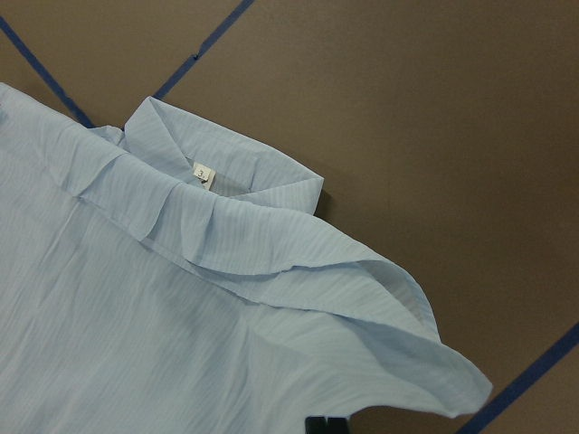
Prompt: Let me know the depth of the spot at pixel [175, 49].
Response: Approx. 16.4 inches

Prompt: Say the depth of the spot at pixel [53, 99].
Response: Approx. 17.5 inches

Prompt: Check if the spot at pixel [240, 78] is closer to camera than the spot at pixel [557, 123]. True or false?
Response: False

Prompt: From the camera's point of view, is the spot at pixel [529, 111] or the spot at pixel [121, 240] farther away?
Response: The spot at pixel [121, 240]

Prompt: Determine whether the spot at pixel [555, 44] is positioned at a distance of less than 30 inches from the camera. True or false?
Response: True

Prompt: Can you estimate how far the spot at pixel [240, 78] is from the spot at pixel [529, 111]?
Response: Approx. 9.8 inches

